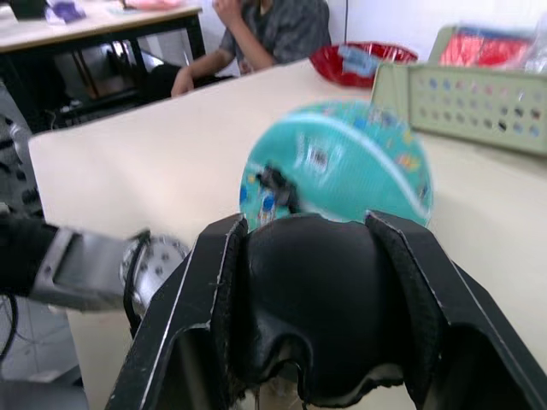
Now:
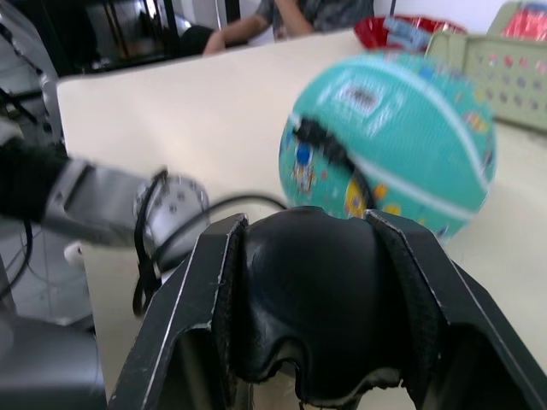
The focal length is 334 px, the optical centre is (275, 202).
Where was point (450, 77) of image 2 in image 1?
[382, 123]
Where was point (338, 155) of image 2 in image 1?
[295, 202]
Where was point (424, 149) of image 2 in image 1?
[365, 191]
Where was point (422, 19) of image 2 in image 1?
[373, 44]
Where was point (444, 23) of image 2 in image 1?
[393, 47]
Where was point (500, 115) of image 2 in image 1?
[447, 132]
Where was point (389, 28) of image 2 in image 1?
[343, 56]
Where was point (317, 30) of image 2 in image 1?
[277, 61]
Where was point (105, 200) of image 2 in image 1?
[90, 266]
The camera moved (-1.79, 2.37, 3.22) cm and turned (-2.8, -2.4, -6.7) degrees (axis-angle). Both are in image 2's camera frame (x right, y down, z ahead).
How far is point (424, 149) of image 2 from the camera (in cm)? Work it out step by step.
Same point in image 1: (365, 191)
Lens distortion: small
With the camera's turn undone = (365, 191) rotated by (2.8, 2.4, 6.7) degrees = (382, 186)
Parallax in x = 382 - 424 = -42 px
Pixels from centre = 382 - 275 = 107 px
Depth = (focal length * move right - pixels from centre * move ahead) / parallax = (334 * (-1.79) - 107 * 3.22) / (-42) = (-597.86 - 344.54) / (-42) = -942.4 / (-42) = 22.4 cm
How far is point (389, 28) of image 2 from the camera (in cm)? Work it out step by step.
Same point in image 1: (343, 56)
Lens distortion: small
With the camera's turn undone = (343, 56) rotated by (2.8, 2.4, 6.7) degrees = (378, 45)
Parallax in y = 45 - 28 = 17 px
Pixels from centre = 45 - 202 = -157 px
Depth = (focal length * move down - pixels from centre * move ahead) / parallax = (334 * 2.37 - (-157) * 3.22) / 17 = (791.58 - (-505.54)) / 17 = 1297.12 / 17 = 76.3 cm
